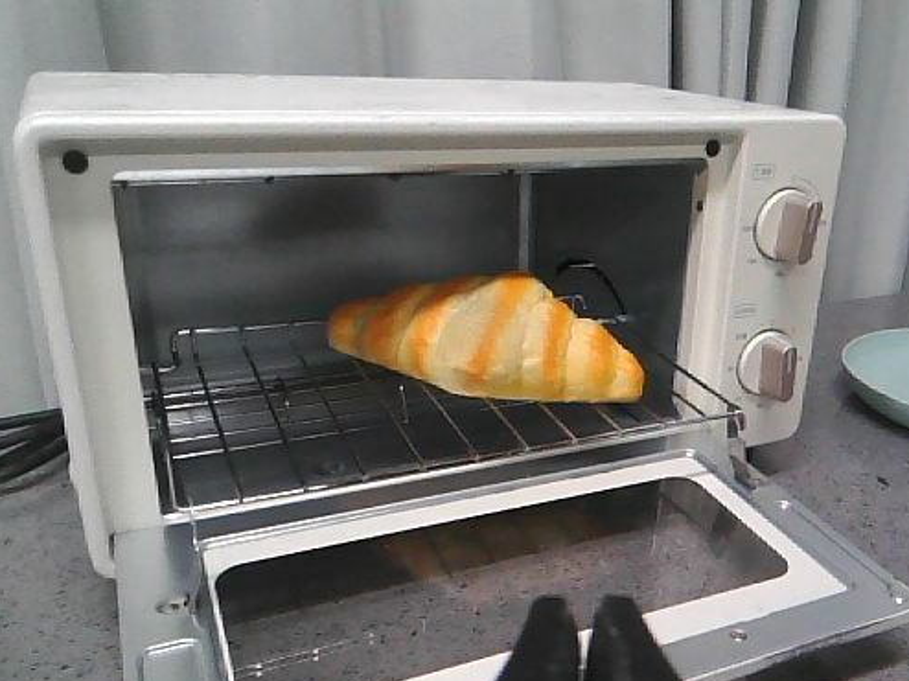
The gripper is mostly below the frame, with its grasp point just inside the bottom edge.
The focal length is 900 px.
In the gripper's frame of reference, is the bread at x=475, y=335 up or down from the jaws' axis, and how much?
down by 0.042 m
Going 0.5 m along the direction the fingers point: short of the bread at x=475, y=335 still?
no
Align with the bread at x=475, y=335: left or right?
left
